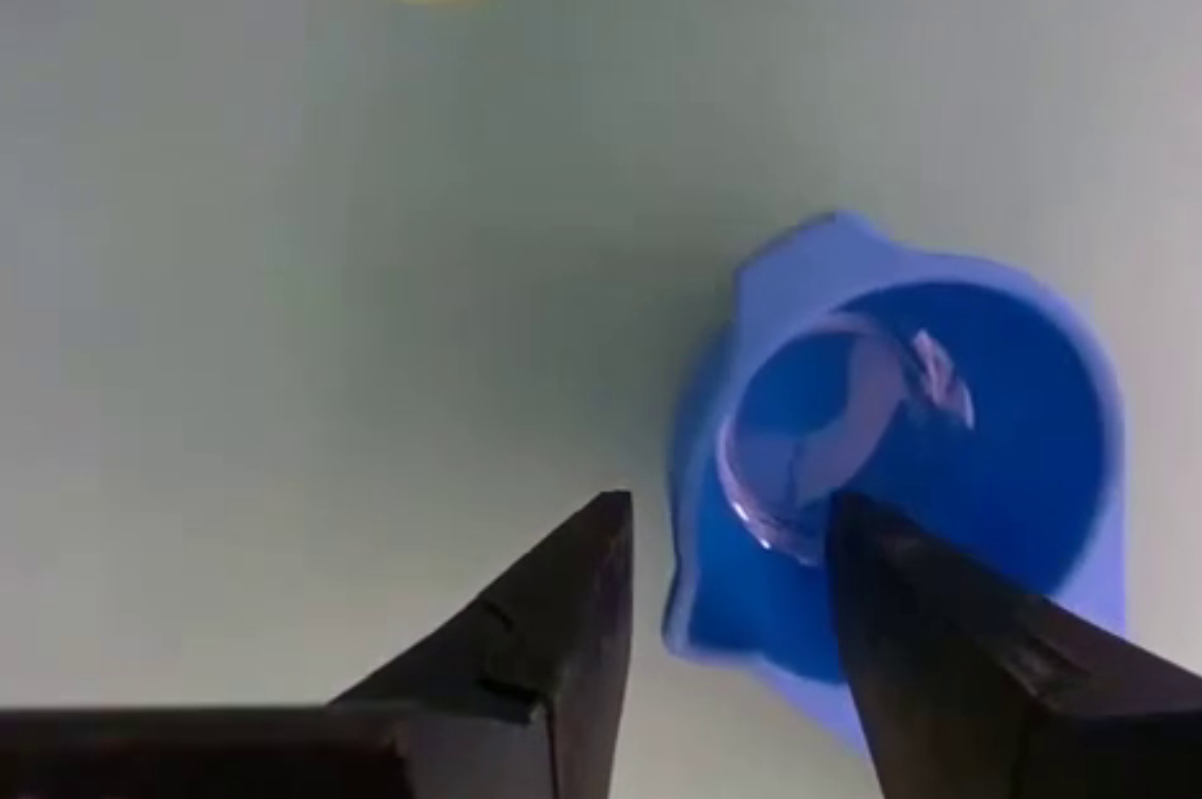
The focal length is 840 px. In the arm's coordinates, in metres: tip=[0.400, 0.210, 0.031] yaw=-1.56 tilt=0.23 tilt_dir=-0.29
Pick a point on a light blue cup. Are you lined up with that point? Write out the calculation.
Light blue cup: pixel (905, 375)
Where the gripper would land: (733, 503)
Offset right in the image ≈ 0.026 m
Offset up in the image ≈ 0.020 m
Image right, in the arm's axes = (cos(yaw), sin(yaw)) = (cos(-1.56), sin(-1.56)) = (0.011, -1.000)
Image up, in the arm's axes = (-sin(yaw), cos(yaw)) = (1.000, 0.011)
Move = offset right × image right + offset up × image up = 0.026 × (0.011, -1.000) + 0.020 × (1.000, 0.011) = (0.020, -0.026) m
Target = tip + move = (0.400, 0.210) + (0.020, -0.026) = (0.420, 0.184) m
Distance to move = √(0.020² + (-0.026)²) = 0.033 m
Lined up (within 0.02 m)? 0.033 ≥ 0.02, so no
